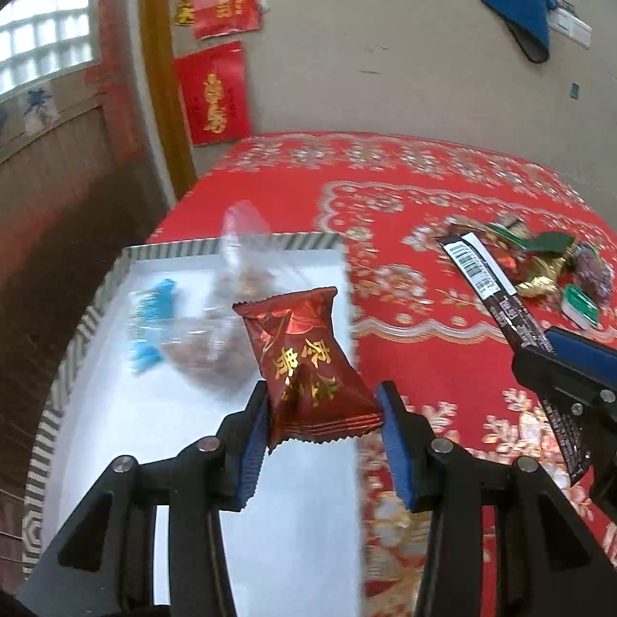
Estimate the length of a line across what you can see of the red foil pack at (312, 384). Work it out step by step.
True span ≈ 6.1 cm
Opposite edges: (290, 293), (327, 441)
Span in pixels = sqrt((327 - 290)^2 + (441 - 293)^2) = 153 px
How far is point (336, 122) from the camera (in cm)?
58.5
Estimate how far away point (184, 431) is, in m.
0.173
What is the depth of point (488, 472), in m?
0.067
